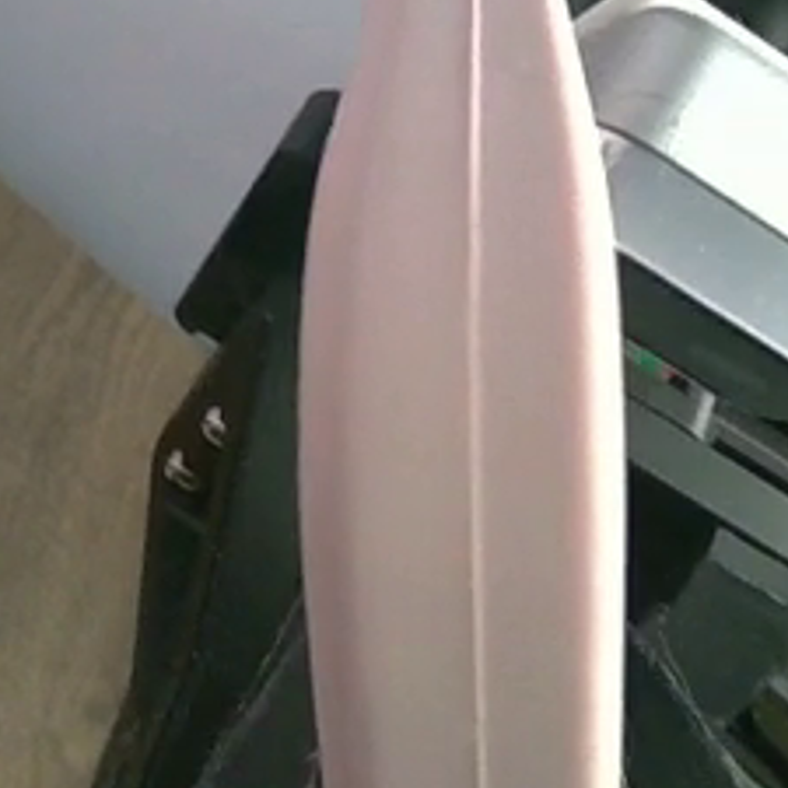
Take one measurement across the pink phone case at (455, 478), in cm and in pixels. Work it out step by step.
True size: about 1.5 cm
Edges: (299, 478), (625, 478)
Apparent size = 625 - 299 = 326 px
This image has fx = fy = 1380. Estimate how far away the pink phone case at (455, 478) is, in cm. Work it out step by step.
Distance = focal length * true size / apparent size = 1380 * 1.5 / 326 = 6.3 cm
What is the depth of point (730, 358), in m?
0.128
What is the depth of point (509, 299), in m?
0.062
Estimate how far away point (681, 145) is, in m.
0.123
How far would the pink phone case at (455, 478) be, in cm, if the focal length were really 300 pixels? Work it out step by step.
Distance = focal length * true size / apparent size = 300 * 1.5 / 326 = 1.4 cm
